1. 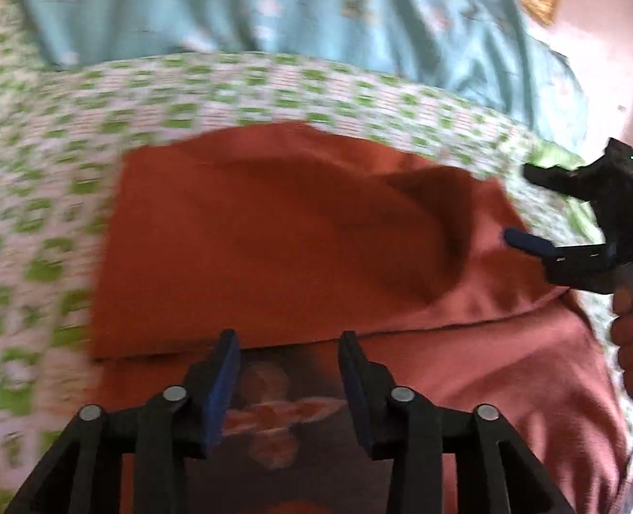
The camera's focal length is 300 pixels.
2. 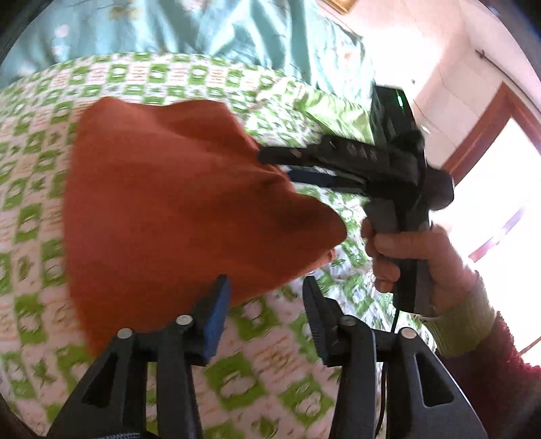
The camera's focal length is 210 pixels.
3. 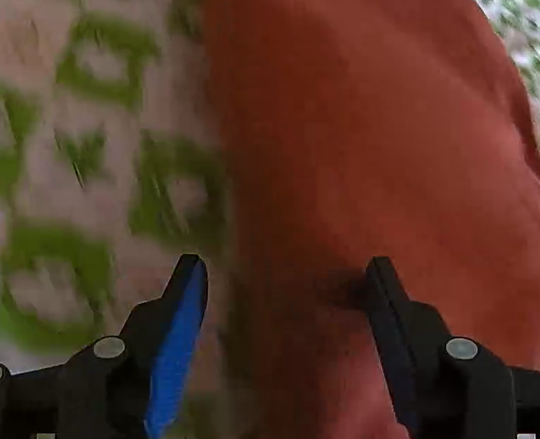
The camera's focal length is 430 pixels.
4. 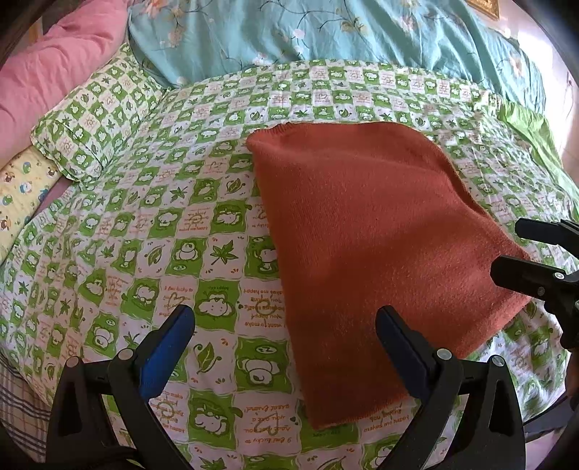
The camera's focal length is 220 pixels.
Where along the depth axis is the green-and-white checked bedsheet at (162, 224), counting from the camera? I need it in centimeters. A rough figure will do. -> around 24 centimeters
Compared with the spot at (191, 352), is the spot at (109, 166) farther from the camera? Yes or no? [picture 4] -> yes
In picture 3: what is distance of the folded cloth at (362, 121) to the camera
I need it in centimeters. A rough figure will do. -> around 16 centimeters
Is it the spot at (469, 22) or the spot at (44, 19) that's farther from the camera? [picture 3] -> the spot at (469, 22)
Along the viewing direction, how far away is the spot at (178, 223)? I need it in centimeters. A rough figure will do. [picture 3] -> around 16 centimeters
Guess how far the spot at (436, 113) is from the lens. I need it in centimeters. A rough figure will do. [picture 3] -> around 19 centimeters
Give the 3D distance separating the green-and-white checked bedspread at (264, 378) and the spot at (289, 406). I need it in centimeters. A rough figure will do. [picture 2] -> around 4 centimeters
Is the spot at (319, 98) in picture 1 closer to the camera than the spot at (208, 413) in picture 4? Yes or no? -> no
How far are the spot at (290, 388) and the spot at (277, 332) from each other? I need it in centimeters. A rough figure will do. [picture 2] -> around 5 centimeters
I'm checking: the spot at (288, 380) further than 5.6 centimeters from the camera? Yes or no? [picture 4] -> yes
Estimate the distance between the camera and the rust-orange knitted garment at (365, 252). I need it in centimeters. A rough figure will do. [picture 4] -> around 16 centimeters
